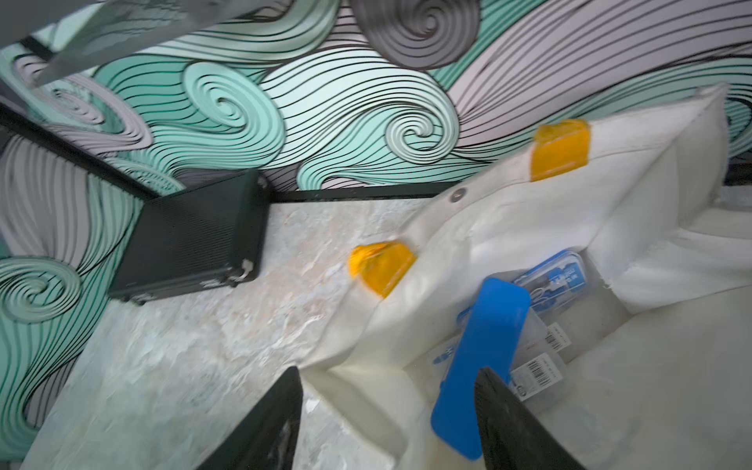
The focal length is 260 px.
Query: Compute the lateral displacement of the bag located at [607, 191] from the center of the fingertips. Round it.
Result: 18 cm to the right.
Query: How far is it, along the gripper's heading, from the fingertips to the bag located at [607, 191]? Round it.
Result: 14 cm.
Query: camera view, up or down, to get the fingers pointed at the bag located at [607, 191]
Result: Up.
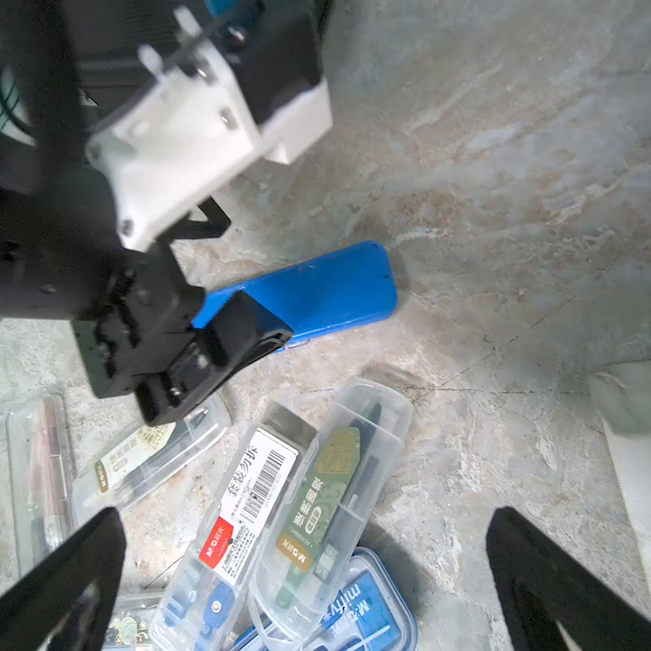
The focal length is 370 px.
Query: Compute the lateral displacement of the blue case located at [328, 294] from the center of the fingertips. Round it.
Result: 2 cm to the right.
Query: How far is it, along the gripper's heading, from the fingertips to the blue case located at [328, 294]? Round it.
Result: 17 cm.
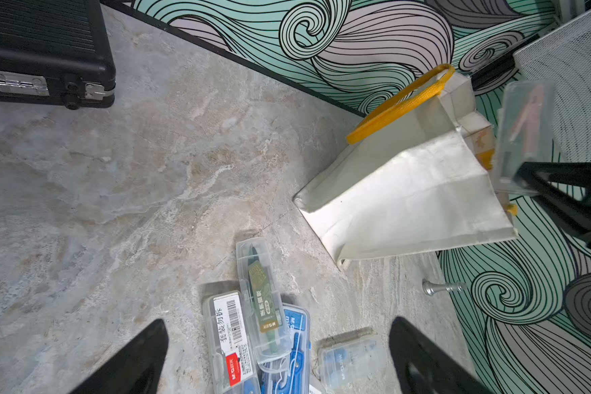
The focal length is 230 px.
Query: Compute the lateral displacement of the black briefcase from the center of the fingertips. Round it.
Result: 21 cm to the left.
Query: How far is it, along the gripper's heading, from the fingertips to the black briefcase? Round it.
Result: 16 cm.
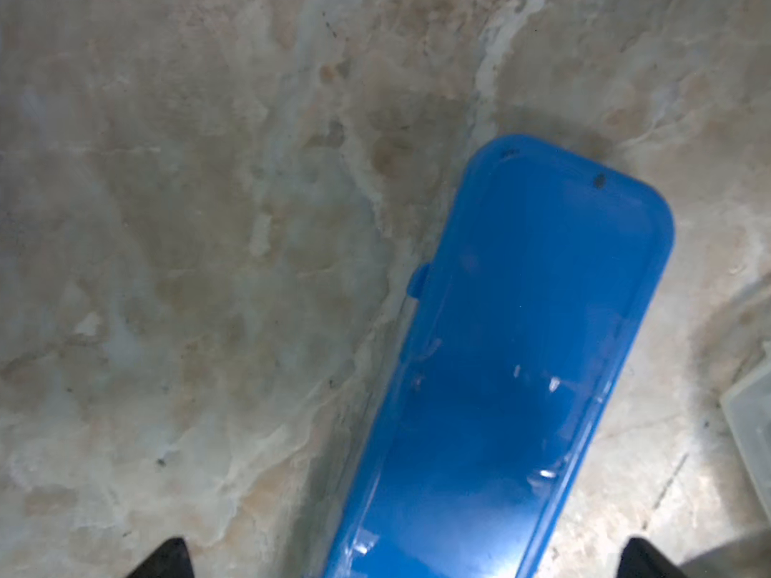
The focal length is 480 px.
Query: Compute the lateral displacement of the blue plastic case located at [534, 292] from the center of the fingertips. Round it.
Result: 3 cm to the right.
Query: How far is it, along the gripper's heading, from the fingertips to the blue plastic case? Round it.
Result: 4 cm.
